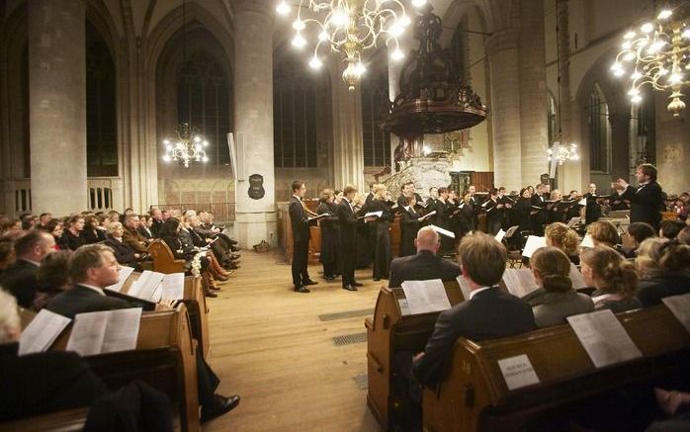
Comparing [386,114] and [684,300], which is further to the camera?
[386,114]

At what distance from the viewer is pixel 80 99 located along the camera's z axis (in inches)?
323

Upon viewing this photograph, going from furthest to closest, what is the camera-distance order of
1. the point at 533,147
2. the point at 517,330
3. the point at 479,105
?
1. the point at 533,147
2. the point at 479,105
3. the point at 517,330

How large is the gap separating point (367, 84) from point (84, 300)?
1723 centimetres

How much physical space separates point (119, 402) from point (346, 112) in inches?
622

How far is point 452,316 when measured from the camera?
63.6 inches

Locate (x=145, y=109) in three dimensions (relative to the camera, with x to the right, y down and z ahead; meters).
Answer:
(-7.92, -4.25, 14.84)

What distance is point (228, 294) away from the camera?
5.76 m

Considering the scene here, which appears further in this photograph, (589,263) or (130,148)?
(130,148)

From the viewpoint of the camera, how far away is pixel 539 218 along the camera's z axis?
8875mm

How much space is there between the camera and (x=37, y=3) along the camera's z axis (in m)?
7.68

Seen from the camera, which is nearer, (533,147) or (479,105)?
(479,105)

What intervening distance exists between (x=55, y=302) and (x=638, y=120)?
2790 centimetres

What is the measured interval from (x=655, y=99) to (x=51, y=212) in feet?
60.8

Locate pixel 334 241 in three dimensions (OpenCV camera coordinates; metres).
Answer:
(-0.18, 0.45, 6.52)

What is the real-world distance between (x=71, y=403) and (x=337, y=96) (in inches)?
626

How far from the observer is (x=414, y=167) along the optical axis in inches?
361

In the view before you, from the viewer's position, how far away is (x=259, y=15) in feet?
34.2

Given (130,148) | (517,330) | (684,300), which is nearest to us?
(517,330)

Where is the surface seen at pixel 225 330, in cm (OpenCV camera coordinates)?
(-131, 126, 411)

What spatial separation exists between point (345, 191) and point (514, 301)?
4.45 meters

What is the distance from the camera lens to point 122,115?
1455 centimetres

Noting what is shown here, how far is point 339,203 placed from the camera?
19.9 ft
